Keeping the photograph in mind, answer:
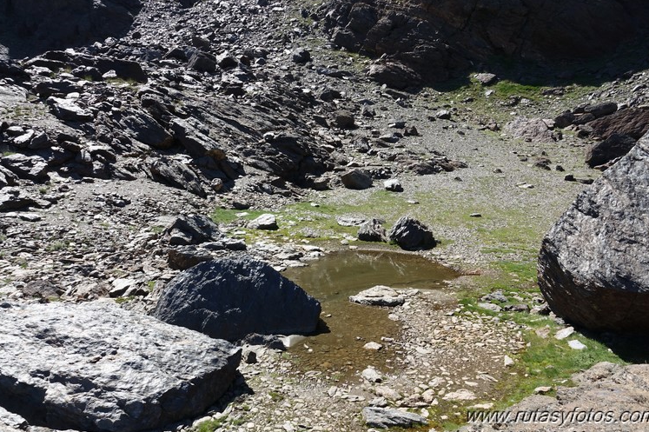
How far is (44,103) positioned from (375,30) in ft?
171

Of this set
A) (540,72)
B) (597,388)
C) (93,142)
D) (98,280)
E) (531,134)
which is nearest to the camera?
(597,388)

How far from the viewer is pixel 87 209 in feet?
87.3

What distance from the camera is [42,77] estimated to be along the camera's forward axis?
41480mm

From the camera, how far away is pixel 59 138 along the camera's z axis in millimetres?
32177

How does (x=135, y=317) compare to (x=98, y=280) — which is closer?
(x=135, y=317)

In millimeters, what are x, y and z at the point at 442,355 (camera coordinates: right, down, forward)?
(3403, 4004, 14046)

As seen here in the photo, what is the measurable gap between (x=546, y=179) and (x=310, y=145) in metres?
21.0

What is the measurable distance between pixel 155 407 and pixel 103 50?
6820 centimetres

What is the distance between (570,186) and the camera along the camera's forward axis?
4016 cm

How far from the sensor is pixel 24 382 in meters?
10.1

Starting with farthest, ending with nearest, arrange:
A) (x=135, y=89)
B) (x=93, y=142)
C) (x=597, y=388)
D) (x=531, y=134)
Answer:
(x=531, y=134), (x=135, y=89), (x=93, y=142), (x=597, y=388)

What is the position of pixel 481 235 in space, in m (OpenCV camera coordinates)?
(9.06, 1.15, 28.16)

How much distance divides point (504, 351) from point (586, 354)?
2117 millimetres

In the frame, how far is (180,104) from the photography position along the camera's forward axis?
42794mm

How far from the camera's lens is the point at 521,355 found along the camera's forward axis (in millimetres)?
13792

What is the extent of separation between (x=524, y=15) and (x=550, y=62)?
29.3 ft

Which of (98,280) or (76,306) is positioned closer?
(76,306)

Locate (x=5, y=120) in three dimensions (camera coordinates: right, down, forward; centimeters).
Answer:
(-2108, -632, 3234)

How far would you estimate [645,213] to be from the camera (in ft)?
42.6

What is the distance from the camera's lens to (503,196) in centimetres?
3773

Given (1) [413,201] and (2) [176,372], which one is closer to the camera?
(2) [176,372]

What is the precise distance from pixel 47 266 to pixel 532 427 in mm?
18575
